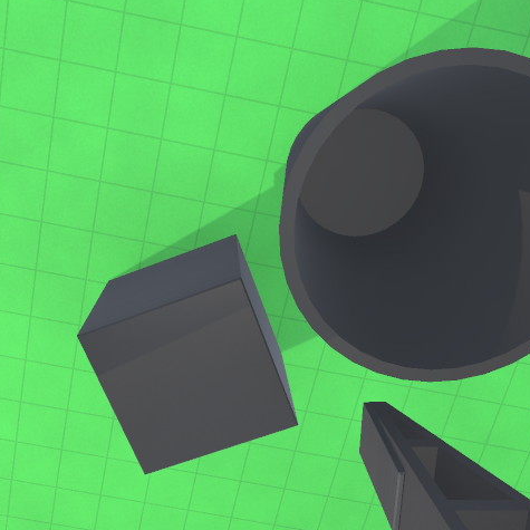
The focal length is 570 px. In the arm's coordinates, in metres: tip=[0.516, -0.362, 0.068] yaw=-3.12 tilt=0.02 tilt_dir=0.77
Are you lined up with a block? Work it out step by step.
Block: at (189, 356)
Spot straight below the gripper: (175, 404)
Error right in the picture: about 0.003 m
Error up in the picture: about 0.015 m
Picture right, in the arm's axes = (cos(yaw), sin(yaw)) = (cos(-3.12), sin(-3.12)) = (-1.000, -0.022)
Picture up, in the arm's axes = (-sin(yaw), cos(yaw)) = (0.022, -1.000)
Move = error right * picture right + error up * picture up = 0.003 * (-1.000, -0.022) + 0.015 * (0.022, -1.000) = (-0.003, -0.015) m
Target = tip + move = (0.516, -0.362) + (-0.003, -0.015) = (0.513, -0.377) m
Distance to move = sqrt((-0.003)^2 + (-0.015)^2) = 0.015 m
Lined up (within 0.02 m)? 0.015 < 0.02, so yes
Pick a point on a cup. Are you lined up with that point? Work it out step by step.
Cup: at (450, 213)
Spot straight below the gripper: (175, 404)
Error right in the picture: about 0.080 m
Error up in the picture: about 0.051 m
Picture right, in the arm's axes = (cos(yaw), sin(yaw)) = (cos(-3.12), sin(-3.12)) = (-1.000, -0.022)
Picture up, in the arm's axes = (-sin(yaw), cos(yaw)) = (0.022, -1.000)
Move = error right * picture right + error up * picture up = 0.080 * (-1.000, -0.022) + 0.051 * (0.022, -1.000) = (-0.079, -0.053) m
Target = tip + move = (0.516, -0.362) + (-0.079, -0.053) = (0.437, -0.415) m
Distance to move = sqrt((-0.079)^2 + (-0.053)^2) = 0.095 m
Lined up (within 0.02 m)? 0.095 >= 0.02, so no
